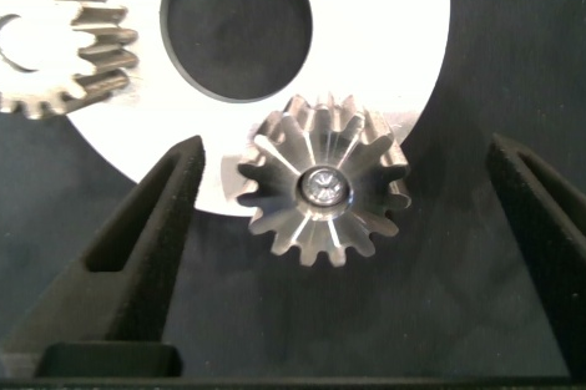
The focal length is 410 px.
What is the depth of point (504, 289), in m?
0.172
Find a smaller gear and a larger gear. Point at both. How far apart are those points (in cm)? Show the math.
Smaller gear: pixel (38, 35), depth ≈ 11.2 cm
Larger gear: pixel (323, 165), depth ≈ 11.2 cm
Difference in the image plane ≈ 8.7 cm
Depth difference = 11.2 - 11.2 = 0.0 cm
Total distance = √(difference in the image plane² + depth difference²) = √(8.7² + 0.0²) = 8.7 cm
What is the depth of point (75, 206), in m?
0.166
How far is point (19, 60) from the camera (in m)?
0.114
